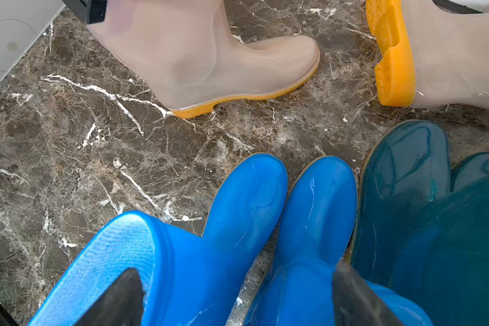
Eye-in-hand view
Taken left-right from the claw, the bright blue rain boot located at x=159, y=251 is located 3.3 centimeters to the left.
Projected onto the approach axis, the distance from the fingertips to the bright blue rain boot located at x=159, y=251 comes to 1.9 centimeters.
